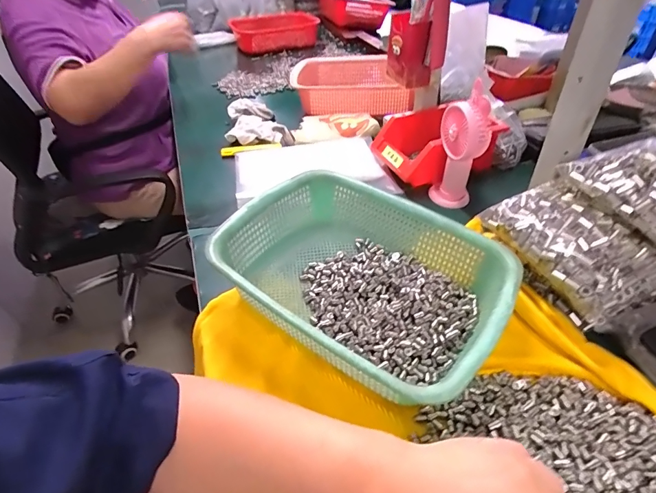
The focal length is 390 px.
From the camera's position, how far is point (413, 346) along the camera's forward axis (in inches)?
15.45

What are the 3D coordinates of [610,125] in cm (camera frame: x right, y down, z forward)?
(52.1, -22.3, 72.8)

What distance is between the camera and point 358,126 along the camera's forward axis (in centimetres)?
77.5

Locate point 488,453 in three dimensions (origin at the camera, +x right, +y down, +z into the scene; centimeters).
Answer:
(10.2, 13.1, 25.0)

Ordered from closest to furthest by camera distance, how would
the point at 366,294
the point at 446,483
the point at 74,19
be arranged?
the point at 446,483, the point at 366,294, the point at 74,19

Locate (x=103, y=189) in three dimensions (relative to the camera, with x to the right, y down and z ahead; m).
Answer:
(-0.555, -0.142, 0.974)

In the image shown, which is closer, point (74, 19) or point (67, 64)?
point (67, 64)

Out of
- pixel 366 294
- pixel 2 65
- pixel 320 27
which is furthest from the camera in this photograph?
pixel 320 27

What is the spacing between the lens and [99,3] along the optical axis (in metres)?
0.89

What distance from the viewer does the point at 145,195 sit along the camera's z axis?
1075mm

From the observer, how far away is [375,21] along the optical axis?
4.829 feet

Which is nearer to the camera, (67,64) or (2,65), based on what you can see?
(67,64)

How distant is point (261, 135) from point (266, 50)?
71.8 centimetres

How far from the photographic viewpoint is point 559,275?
0.39 metres

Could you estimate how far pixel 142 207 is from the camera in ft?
3.68

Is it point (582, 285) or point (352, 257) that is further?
point (352, 257)

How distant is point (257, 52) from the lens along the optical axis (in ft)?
4.41

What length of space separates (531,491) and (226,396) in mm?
200

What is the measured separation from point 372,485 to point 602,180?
36.5cm

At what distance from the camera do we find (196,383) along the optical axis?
297mm

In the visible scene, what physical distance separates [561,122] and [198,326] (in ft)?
1.52

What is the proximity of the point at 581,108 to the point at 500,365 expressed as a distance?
0.926 ft

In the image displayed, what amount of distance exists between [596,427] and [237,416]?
0.30 m
